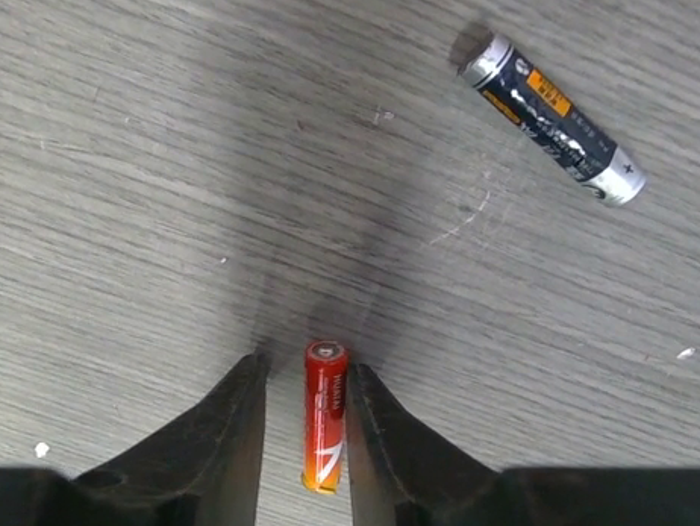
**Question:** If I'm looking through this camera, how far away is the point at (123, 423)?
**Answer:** 156 mm.

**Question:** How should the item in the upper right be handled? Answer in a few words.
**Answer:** Grip gently across its sides

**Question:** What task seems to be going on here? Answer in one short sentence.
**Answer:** The gripper seems to be picking up or placing a battery.

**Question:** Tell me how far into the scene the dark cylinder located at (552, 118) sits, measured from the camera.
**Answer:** 113 mm.

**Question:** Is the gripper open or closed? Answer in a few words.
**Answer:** Partly open, around an object

